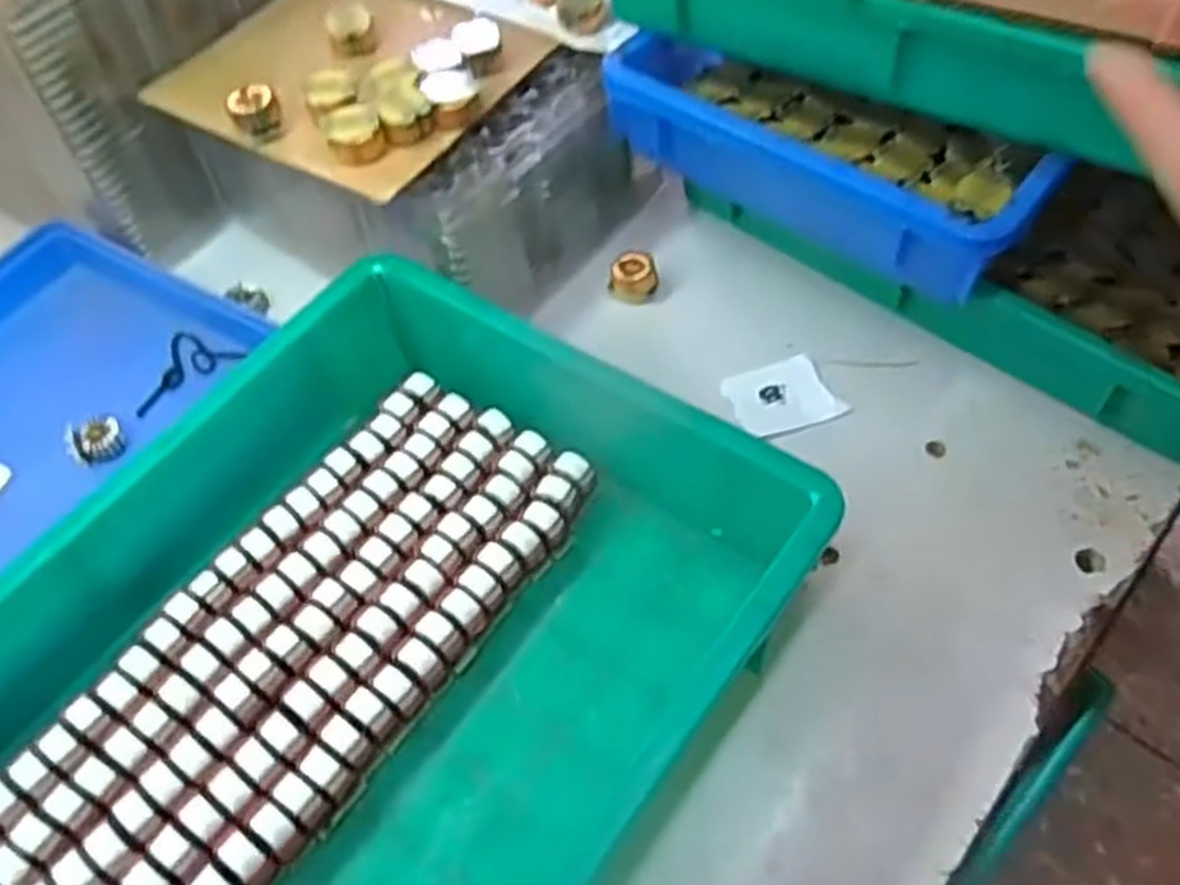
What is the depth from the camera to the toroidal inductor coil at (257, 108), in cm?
51.8
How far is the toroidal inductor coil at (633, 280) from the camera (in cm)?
57.9
